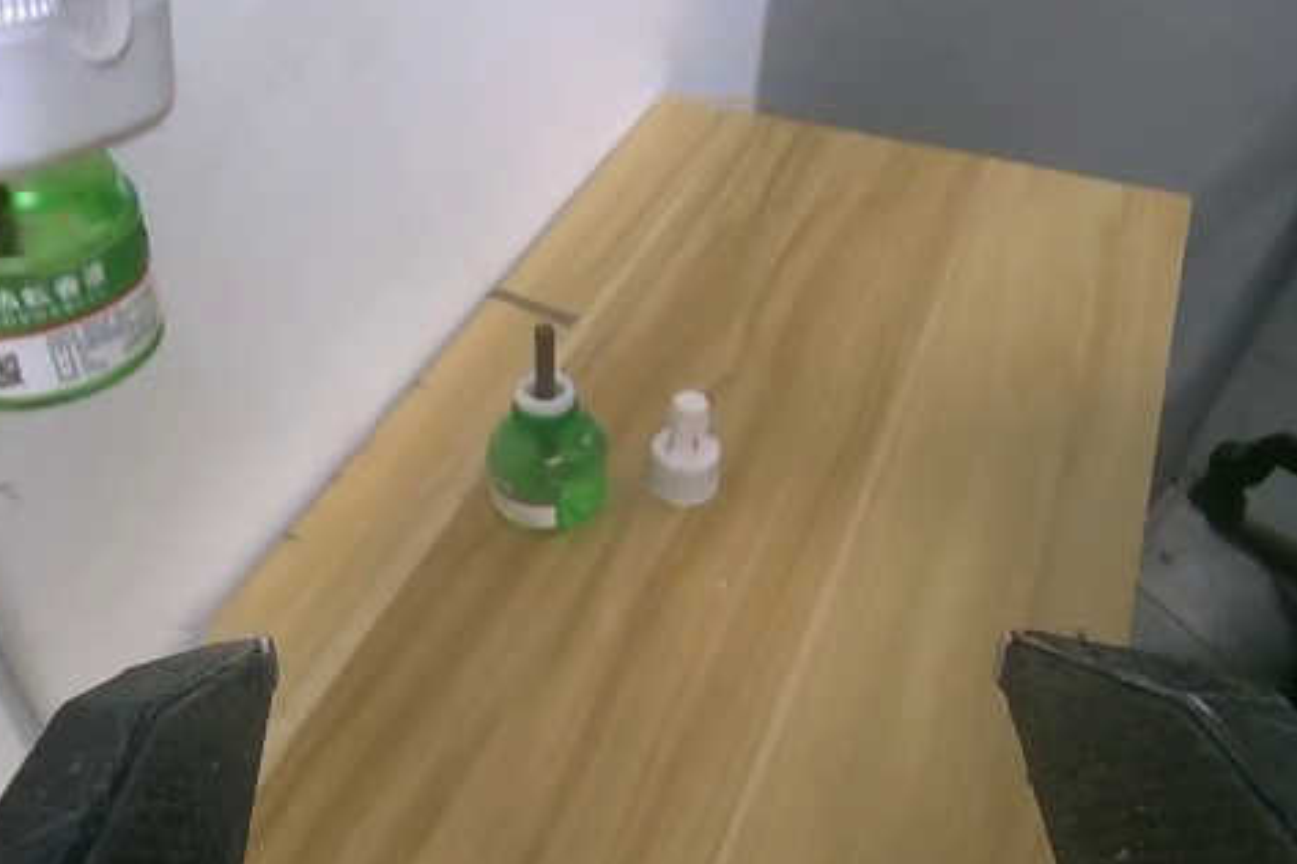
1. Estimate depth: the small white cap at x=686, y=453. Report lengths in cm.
39.2 cm
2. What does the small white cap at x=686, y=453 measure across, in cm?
2.5 cm
